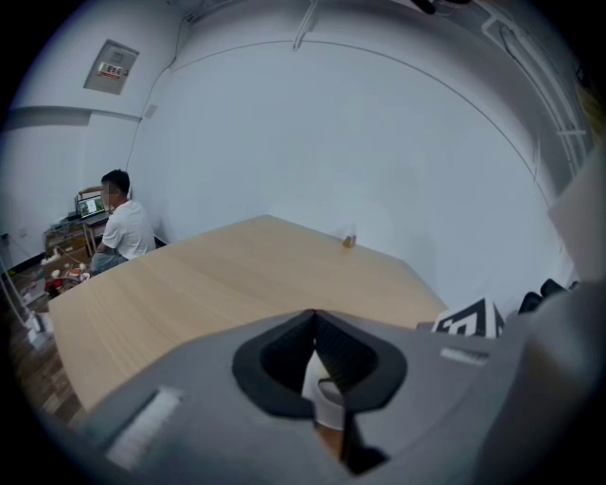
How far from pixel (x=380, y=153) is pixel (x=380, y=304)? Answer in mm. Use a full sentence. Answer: distance from pixel (x=380, y=304) to pixel (x=380, y=153) is roughly 777 millimeters
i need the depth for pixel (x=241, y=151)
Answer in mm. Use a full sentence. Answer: Pixel (x=241, y=151) appears at a camera distance of 784 millimeters.
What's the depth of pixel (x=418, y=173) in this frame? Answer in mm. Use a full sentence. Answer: The camera depth at pixel (x=418, y=173) is 673 millimeters.
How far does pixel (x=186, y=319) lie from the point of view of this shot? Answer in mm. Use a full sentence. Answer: The image puts pixel (x=186, y=319) at a depth of 161 millimeters.
